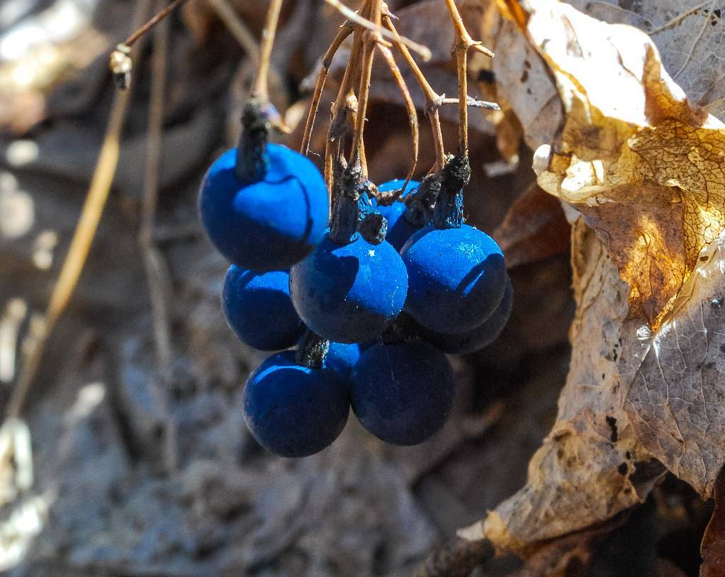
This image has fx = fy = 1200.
Could you tell me the width of the cluster of blue berries? Measure in inches. Tell me briefly.

0.8 in, roughly.

What's the distance to the round blue fruit at (264, 210) from the camera position? Measure in inches. Tell me briefly.

About 2.9 in from the camera.

